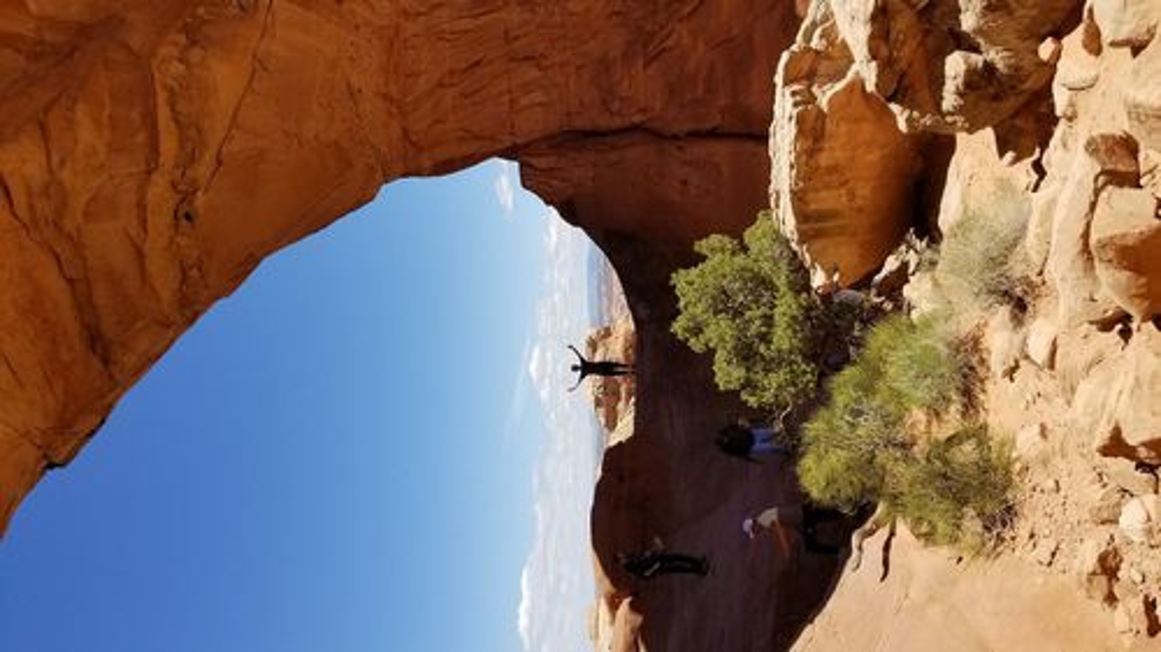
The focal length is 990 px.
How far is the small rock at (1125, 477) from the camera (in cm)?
618.4
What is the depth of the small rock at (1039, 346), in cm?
700.4
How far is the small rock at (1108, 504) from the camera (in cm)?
648.8
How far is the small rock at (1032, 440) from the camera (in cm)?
743.0
